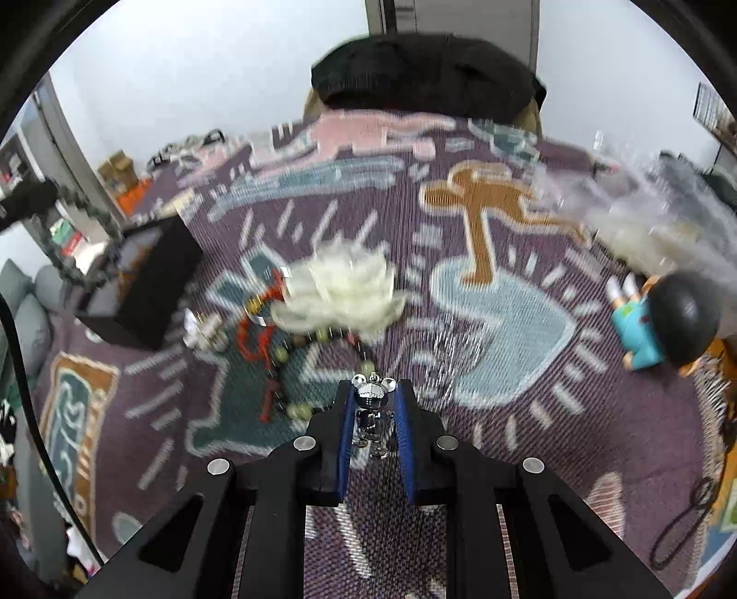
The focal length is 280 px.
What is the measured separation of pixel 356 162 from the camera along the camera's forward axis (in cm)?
31.1

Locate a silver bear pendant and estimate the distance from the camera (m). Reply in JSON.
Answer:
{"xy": [372, 403], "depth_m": 0.116}

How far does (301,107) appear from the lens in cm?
130.3

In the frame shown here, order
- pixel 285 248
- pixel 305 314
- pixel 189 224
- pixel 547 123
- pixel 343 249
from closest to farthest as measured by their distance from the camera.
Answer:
pixel 305 314 < pixel 343 249 < pixel 285 248 < pixel 189 224 < pixel 547 123

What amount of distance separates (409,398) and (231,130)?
203.1cm

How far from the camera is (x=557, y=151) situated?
298 mm

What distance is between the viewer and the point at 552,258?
0.672 feet

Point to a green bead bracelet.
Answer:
(295, 349)

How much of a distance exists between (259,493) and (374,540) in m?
0.102

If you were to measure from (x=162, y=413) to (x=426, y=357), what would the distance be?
0.199 metres

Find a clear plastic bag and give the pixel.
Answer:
(645,216)

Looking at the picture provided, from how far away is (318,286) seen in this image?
179mm

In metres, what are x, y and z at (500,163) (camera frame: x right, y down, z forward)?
(0.158, -0.190, 0.288)

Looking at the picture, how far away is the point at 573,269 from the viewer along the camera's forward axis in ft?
0.645

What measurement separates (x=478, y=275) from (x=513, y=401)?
97 mm

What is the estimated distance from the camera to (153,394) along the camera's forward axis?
17.2 cm

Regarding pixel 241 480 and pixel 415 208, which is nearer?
pixel 241 480

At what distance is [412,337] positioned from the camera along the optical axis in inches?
7.12

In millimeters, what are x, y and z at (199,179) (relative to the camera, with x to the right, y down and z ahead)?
(-287, -229, 366)

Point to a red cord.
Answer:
(262, 336)

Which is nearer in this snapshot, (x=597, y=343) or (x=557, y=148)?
(x=597, y=343)

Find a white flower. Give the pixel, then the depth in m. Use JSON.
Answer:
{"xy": [346, 290], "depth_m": 0.178}
